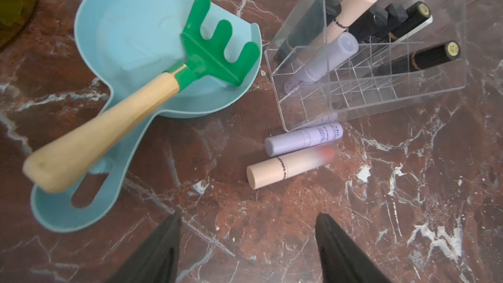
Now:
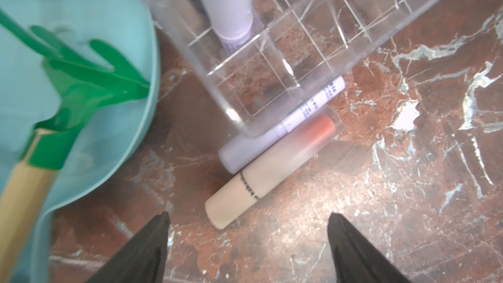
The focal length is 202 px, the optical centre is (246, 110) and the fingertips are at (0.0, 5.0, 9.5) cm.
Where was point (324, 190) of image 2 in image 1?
[315, 198]
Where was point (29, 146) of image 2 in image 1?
[177, 68]
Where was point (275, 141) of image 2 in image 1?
[302, 147]
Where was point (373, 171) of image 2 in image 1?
[344, 198]
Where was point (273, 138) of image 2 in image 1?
[302, 145]
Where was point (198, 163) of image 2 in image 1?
[245, 142]
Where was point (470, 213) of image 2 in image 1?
[390, 252]
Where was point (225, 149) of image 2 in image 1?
[272, 138]
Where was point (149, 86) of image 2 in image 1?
[241, 82]
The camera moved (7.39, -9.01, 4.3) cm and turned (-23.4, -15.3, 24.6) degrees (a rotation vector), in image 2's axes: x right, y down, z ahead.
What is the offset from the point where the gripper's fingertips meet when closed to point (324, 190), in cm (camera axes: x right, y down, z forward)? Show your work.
In image 1: (315, 198)
Lens distortion: small
Without the rotation = (315, 198) rotated by (23.4, 15.3, -24.6) degrees = (392, 67)
Parallax in y = 67 − 190 = -123 px
Pixels from centre = 67 − 110 = -43 px
Depth = (focal length × move down − pixels from centre × move ahead) / parallax = (202 × (-9.01) − (-43) × 4.3) / (-123) = (-1820.02 − (-184.9)) / (-123) = -1635.12 / (-123) = 13.3 cm
Right of the camera ≈ 5.1 cm
Down from the camera ≈ 4.9 cm
Offset = (right, down, depth) − fingertips = (5.1, 4.9, 13.3) − (0.0, 5.0, 9.5) = (5.1, -0.1, 3.8) cm
Would the fingertips close on that exact spot? no
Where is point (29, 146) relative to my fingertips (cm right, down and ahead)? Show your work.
In image 1: (177, 68)
Lens distortion: small
Without the rotation = (177, 68) rotated by (23.4, 15.3, -24.6) degrees = (196, 4)
Parallax in x = 196 − 29 = 167 px
Pixels from centre = 196 − 246 = -50 px
Depth = (focal length × move right − pixels from centre × move ahead) / parallax = (202 × 7.39 − (-50) × 4.3) / 167 = (1492.78 − (-215)) / 167 = 1707.78 / 167 = 10.2 cm
Right of the camera = (x − centre x) × depth / focal length = (29 − 246) × 10.2 / 202 = -11.0 cm
Down from the camera = (y − centre y) × depth / focal length = (146 − 110) × 10.2 / 202 = 1.8 cm
Offset = (right, down, depth) − fingertips = (-11.0, 1.8, 10.2) − (0.0, 5.0, 9.5) = (-11.0, -3.2, 0.7) cm
Would the fingertips close on that exact spot? no
